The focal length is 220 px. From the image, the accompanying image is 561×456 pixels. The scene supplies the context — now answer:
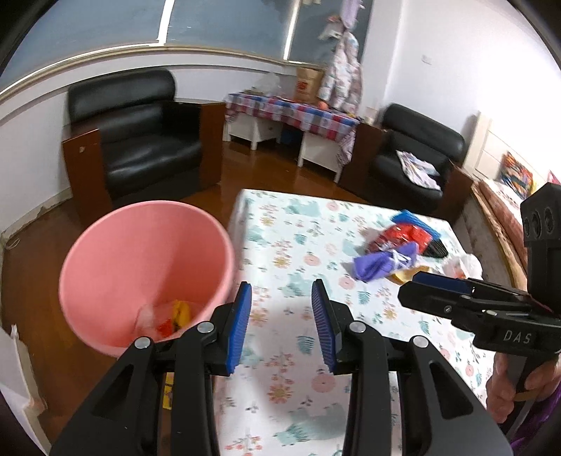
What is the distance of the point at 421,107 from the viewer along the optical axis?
1.44m

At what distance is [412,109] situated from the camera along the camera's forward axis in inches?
59.21

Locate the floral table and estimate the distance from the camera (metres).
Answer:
(291,246), 0.313 metres

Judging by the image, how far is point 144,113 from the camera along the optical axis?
1.01 m

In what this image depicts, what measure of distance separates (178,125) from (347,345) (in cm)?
136.2

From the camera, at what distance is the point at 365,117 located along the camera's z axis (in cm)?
130.8

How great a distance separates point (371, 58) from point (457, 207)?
4.952ft

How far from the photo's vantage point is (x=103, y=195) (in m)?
0.70

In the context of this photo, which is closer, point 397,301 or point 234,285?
point 234,285

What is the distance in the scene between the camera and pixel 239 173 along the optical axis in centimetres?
154.3

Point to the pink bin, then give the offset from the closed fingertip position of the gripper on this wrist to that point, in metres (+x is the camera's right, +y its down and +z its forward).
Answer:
[147,267], offset (-0.227, 0.026, 0.184)

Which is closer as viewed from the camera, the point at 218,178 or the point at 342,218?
the point at 342,218

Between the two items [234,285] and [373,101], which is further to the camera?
[373,101]

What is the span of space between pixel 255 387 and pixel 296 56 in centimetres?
282.9

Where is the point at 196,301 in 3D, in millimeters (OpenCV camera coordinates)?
(-161, 133, 374)

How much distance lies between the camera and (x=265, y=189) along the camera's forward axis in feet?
4.64

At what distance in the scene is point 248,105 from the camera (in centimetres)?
171.7

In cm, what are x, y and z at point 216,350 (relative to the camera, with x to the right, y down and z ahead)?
(-2.4, 4.4, 6.9)

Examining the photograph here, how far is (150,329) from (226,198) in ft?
3.38
